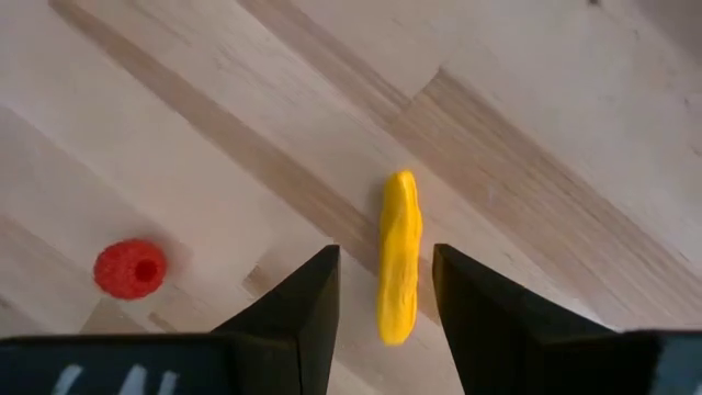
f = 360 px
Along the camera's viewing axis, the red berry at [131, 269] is 13.1 cm out.
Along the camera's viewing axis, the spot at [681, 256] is 11.7 cm out.
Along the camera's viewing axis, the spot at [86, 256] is 15.1 cm out.
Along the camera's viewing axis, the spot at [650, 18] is 9.7 cm out.
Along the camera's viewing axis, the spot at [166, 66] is 12.0 cm out.
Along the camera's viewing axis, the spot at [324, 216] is 13.0 cm out.
